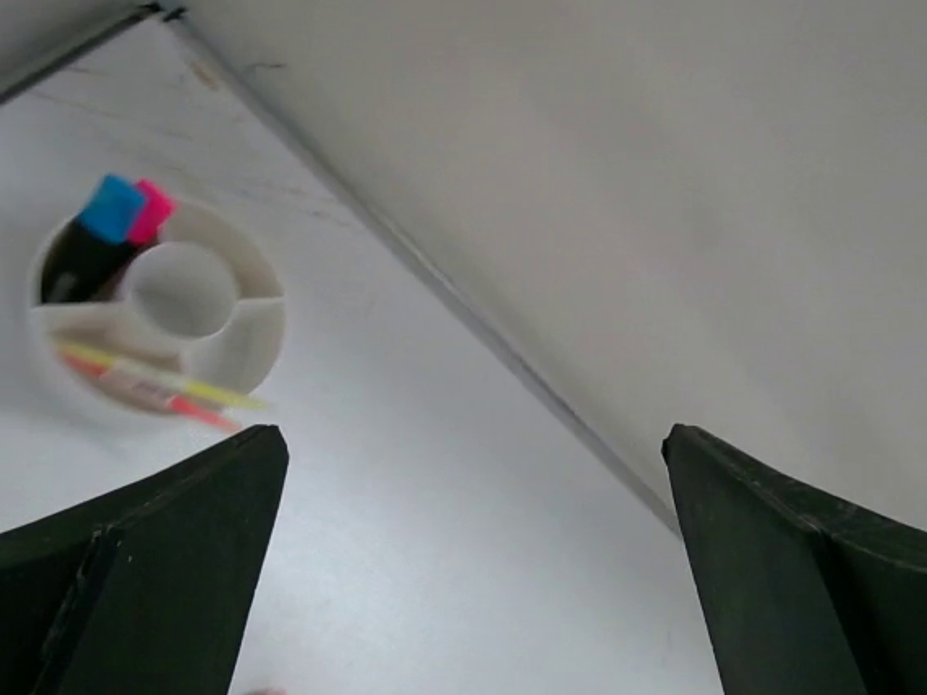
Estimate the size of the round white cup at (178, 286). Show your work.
Physical span ≈ 7.0 cm
Edges: (166, 355), (187, 244)
Span in the image = √((187 - 166)² + (355 - 244)²) = 113 px
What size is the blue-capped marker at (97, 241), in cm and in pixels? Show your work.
Physical span ≈ 8.4 cm
Edges: (52, 302), (138, 189)
Span in the image = √((138 - 52)² + (302 - 189)²) = 142 px
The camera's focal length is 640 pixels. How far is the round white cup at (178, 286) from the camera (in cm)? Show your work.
Distance = focal length · physical span / span in the image = 640 · 7.0 / 113 = 39.6 cm
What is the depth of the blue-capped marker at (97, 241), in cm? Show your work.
Distance = focal length · physical span / span in the image = 640 · 8.4 / 142 = 37.9 cm
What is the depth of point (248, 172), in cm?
55.5
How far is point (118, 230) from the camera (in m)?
0.38
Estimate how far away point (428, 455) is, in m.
0.61
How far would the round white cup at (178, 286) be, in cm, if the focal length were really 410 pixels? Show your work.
Distance = focal length · physical span / span in the image = 410 · 7.0 / 113 = 25.4 cm
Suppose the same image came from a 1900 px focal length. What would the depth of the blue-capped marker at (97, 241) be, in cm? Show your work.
Distance = focal length · physical span / span in the image = 1900 · 8.4 / 142 = 112.4 cm
